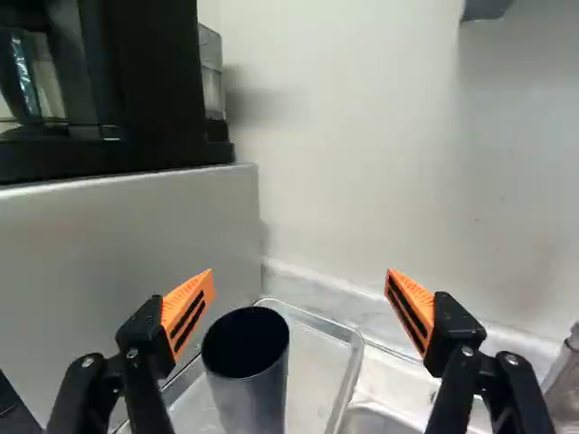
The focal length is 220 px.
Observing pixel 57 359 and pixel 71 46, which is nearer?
pixel 57 359

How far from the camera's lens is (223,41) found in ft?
1.42

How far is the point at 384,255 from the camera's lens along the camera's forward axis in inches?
15.90

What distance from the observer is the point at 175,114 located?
0.906 ft

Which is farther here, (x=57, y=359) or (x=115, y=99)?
(x=115, y=99)

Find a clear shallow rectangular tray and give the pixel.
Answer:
(352, 376)

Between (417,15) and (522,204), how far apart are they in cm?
29.9

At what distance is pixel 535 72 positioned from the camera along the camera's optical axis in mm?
253

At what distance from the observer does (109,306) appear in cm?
22.2

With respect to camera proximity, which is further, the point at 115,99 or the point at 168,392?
the point at 168,392

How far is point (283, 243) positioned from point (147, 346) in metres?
0.40

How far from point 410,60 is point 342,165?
0.17 meters

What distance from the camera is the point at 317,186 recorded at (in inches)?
16.80

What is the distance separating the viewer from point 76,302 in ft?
0.64

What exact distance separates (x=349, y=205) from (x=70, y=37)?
1.368 ft

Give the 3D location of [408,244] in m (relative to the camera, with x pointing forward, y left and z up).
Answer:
(0.380, -0.194, -0.035)

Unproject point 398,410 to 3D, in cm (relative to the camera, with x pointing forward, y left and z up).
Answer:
(31.1, -14.7, -27.4)

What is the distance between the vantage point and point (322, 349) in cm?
39.8
